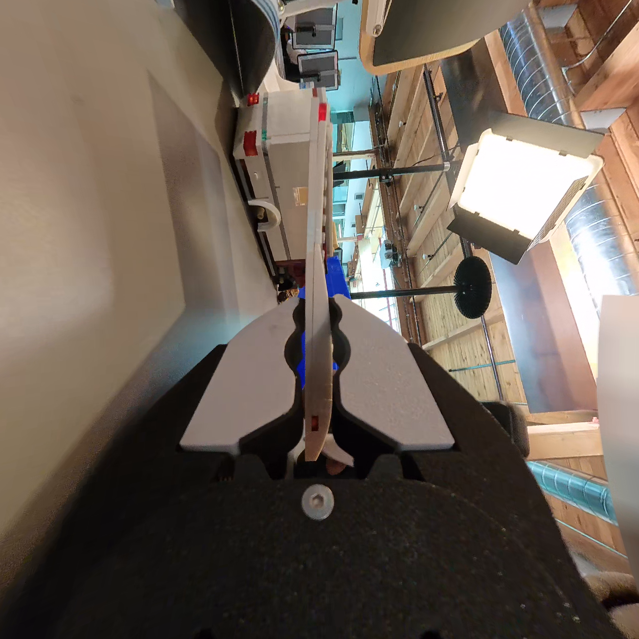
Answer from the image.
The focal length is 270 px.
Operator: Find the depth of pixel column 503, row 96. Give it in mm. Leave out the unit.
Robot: 2614
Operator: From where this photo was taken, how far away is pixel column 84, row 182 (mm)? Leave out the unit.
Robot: 64
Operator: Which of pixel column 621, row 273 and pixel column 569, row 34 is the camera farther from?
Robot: pixel column 569, row 34
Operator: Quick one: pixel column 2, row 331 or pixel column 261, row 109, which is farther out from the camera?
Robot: pixel column 261, row 109
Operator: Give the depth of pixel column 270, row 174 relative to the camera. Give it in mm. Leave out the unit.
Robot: 186
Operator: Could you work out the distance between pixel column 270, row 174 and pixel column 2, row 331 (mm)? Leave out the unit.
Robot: 175
